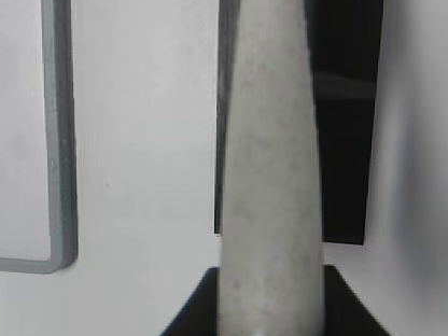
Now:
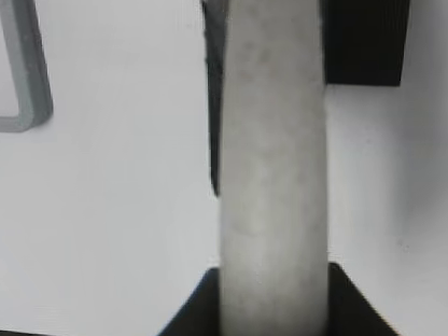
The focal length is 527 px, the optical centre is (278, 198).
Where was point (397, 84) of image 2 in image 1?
[363, 240]
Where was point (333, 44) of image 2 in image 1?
hidden
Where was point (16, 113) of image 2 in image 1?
[47, 257]
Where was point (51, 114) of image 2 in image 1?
[75, 259]
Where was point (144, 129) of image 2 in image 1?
[154, 272]
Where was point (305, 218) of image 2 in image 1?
moved
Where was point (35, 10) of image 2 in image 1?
[76, 177]
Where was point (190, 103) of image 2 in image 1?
[194, 251]
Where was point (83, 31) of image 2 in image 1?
[112, 194]
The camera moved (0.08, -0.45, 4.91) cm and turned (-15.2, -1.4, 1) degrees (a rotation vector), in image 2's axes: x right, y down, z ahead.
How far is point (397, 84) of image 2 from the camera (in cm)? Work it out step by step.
In image 1: (363, 240)
Lens distortion: small
With the camera's turn undone = (363, 240) rotated by (15.2, 1.4, -1) degrees = (377, 97)
Shift in x = 377 - 397 = -20 px
Pixels from centre = 377 - 278 = 99 px
Depth = (focal length * move right - pixels from centre * move ahead) / shift = (527 * 0.08 - 99 * 4.91) / (-20) = (42.16 - 486.09) / (-20) = -443.93 / (-20) = 22.2 cm
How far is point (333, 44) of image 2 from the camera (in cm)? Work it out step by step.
In image 1: hidden, so can't triangulate
Depth by eye: about 21.6 cm
